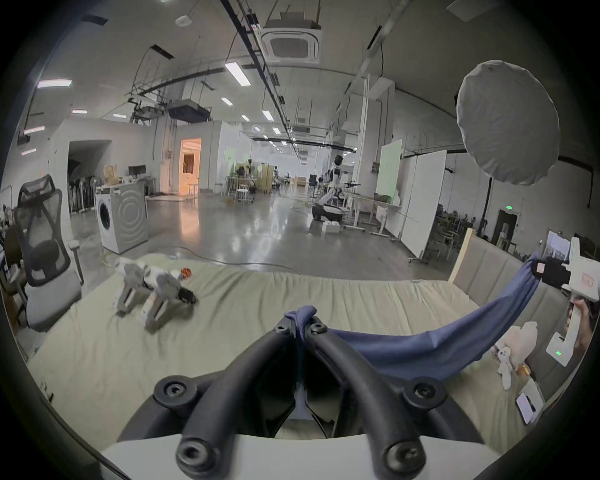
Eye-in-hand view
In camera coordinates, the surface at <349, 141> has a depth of 6230 mm.
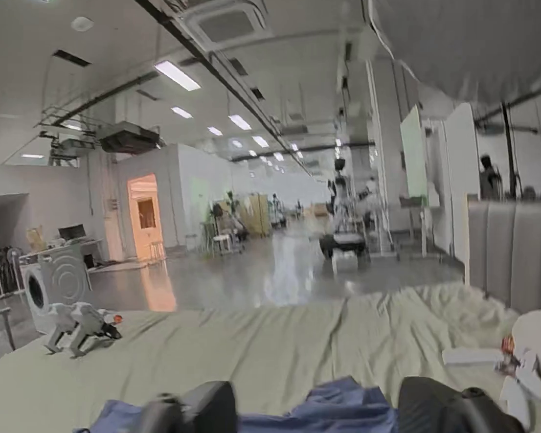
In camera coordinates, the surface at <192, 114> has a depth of 7823 mm.
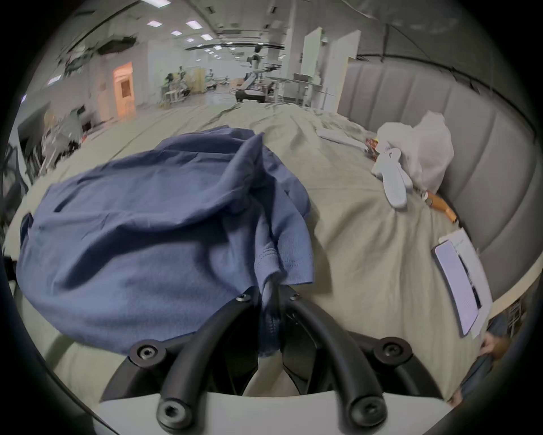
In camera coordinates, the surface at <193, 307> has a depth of 98 mm.
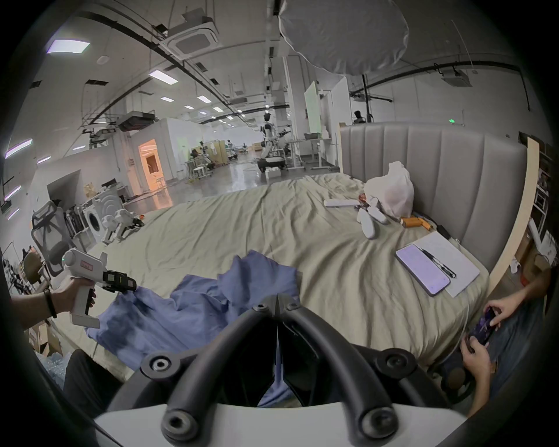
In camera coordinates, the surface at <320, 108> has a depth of 3340 mm.
